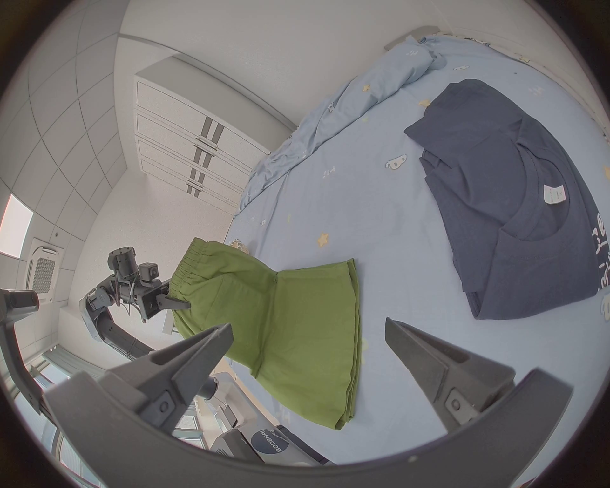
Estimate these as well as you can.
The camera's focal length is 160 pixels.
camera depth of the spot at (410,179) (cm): 25.9
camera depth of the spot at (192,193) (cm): 213.4
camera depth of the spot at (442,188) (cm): 20.0
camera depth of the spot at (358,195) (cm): 35.1
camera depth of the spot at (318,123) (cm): 61.1
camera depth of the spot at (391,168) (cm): 30.1
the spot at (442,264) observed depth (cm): 17.6
